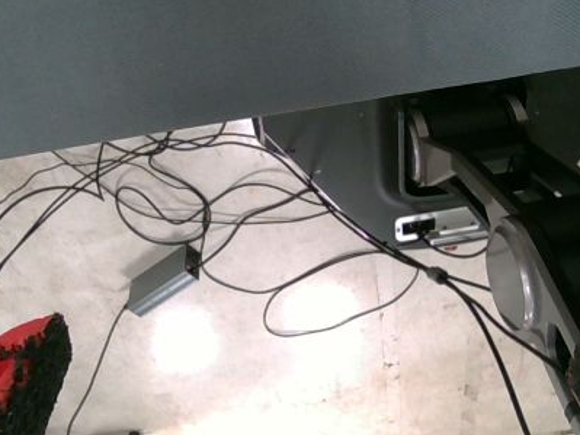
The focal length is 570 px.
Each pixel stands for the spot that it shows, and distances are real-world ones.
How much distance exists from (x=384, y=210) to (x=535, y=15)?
761mm

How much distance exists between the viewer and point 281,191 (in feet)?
4.145

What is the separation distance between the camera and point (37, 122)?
202mm

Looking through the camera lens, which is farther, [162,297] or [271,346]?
[271,346]

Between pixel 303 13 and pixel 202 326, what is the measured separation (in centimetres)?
139.2

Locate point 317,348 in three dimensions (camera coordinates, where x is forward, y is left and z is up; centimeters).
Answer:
(160.8, -7.6, -37.0)

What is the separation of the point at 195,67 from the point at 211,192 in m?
1.062

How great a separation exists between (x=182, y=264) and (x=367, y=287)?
48.4 centimetres

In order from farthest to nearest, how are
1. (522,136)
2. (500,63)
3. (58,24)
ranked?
1. (522,136)
2. (500,63)
3. (58,24)

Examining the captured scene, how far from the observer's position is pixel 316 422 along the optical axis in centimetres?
184.4

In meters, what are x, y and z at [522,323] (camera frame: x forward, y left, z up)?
(0.521, -0.211, -0.097)

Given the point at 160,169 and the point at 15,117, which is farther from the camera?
the point at 160,169

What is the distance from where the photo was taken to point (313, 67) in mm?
201

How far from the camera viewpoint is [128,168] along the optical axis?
118.8 cm

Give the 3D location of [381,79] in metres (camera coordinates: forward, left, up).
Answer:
(0.207, -0.033, 0.050)

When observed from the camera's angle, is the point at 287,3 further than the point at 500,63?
No

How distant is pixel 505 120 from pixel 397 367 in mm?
1063

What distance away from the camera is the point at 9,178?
1.161 metres

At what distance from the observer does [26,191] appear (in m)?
1.189

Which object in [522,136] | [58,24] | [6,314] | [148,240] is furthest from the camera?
[6,314]

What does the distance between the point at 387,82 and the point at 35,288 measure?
1.360 metres

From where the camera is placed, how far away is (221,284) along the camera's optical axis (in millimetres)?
1420

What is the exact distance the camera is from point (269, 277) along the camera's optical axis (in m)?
1.420
